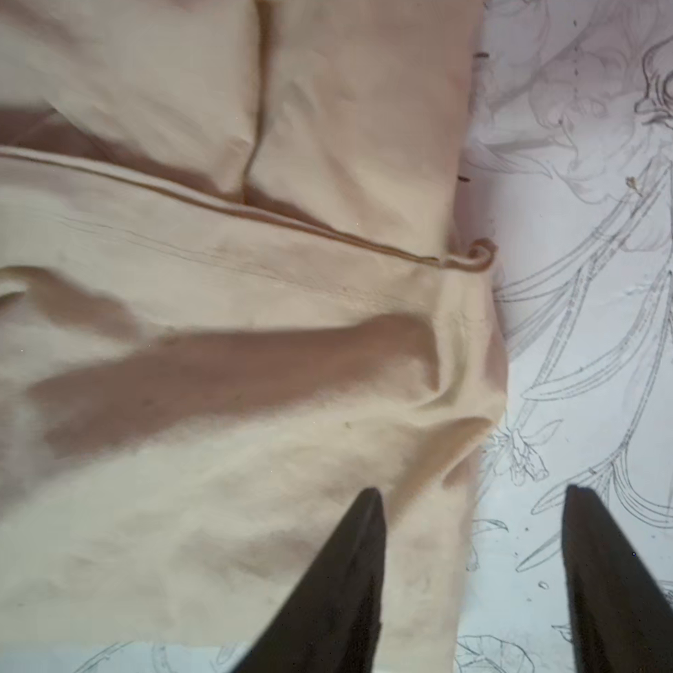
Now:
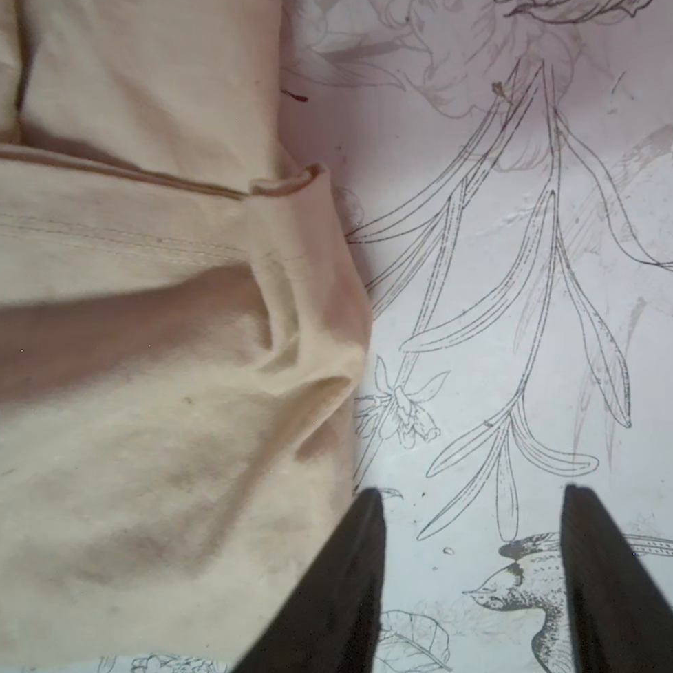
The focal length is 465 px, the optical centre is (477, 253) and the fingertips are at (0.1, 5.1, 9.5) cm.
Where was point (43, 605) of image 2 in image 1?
[206, 589]
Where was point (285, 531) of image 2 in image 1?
[421, 549]
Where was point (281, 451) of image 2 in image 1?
[431, 478]
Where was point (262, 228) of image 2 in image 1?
[451, 293]
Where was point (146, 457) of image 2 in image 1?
[306, 470]
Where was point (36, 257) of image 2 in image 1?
[245, 294]
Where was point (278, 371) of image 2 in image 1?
[433, 409]
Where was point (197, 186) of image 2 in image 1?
[378, 247]
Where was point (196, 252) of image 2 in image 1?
[369, 301]
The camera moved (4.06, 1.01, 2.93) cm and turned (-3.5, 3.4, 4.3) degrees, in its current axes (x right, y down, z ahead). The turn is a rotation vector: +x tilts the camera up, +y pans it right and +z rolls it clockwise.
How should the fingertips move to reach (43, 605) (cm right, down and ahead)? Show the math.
Same point in image 1: (206, 589)
Lens distortion: small
Without the rotation = (206, 589) rotated by (3.5, -3.4, -4.3) degrees = (206, 578)
Disparity in x = 206 - 43 = 163 px
Pixels from centre = 206 - 477 = -271 px
Depth = (focal length * move right - pixels from centre * move ahead) / disparity = (465 * 4.06 - (-271) * 2.93) / 163 = (1887.9 - (-794.03)) / 163 = 2681.93 / 163 = 16.5 cm
Right of the camera ~ -15.5 cm
Down from the camera ~ 11.7 cm
Offset = (right, down, depth) - fingertips = (-15.5, 11.7, 16.5) - (0.1, 5.1, 9.5) = (-15.6, 6.6, 7.0) cm
Between the fingers? no
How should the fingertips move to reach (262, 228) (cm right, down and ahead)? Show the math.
Same point in image 1: (451, 293)
Lens distortion: small
Without the rotation = (451, 293) rotated by (3.5, -3.4, -4.3) degrees = (425, 268)
Disparity in x = 425 - 262 = 163 px
Pixels from centre = 425 - 477 = -52 px
Depth = (focal length * move right - pixels from centre * move ahead) / disparity = (465 * 4.06 - (-52) * 2.93) / 163 = (1887.9 - (-152.36)) / 163 = 2040.26 / 163 = 12.5 cm
Right of the camera = (x - centre x) * depth / focal length = (262 - 477) * 12.5 / 465 = -5.8 cm
Down from the camera = (y - centre y) * depth / focal length = (228 - 253) * 12.5 / 465 = -0.7 cm
Offset = (right, down, depth) - fingertips = (-5.8, -0.7, 12.5) - (0.1, 5.1, 9.5) = (-5.9, -5.8, 3.0) cm
Between the fingers? no
